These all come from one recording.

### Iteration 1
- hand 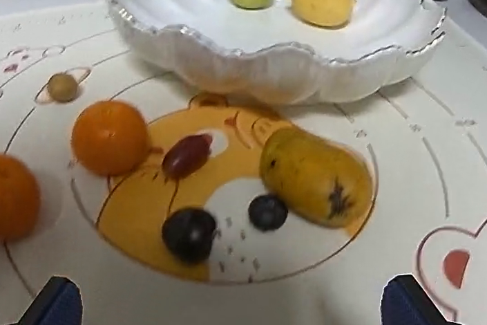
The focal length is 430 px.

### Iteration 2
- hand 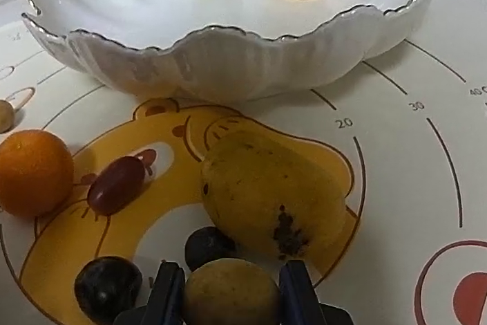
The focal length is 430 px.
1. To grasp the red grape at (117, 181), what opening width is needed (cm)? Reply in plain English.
Measured across, the red grape at (117, 181) comes to 2.0 cm.
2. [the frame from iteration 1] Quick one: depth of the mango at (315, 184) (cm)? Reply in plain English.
The camera is separated from the mango at (315, 184) by 20.8 cm.
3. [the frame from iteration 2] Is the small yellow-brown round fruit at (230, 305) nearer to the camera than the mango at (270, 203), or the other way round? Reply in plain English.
For the mango at (270, 203) versus the small yellow-brown round fruit at (230, 305), closer to the camera is the small yellow-brown round fruit.
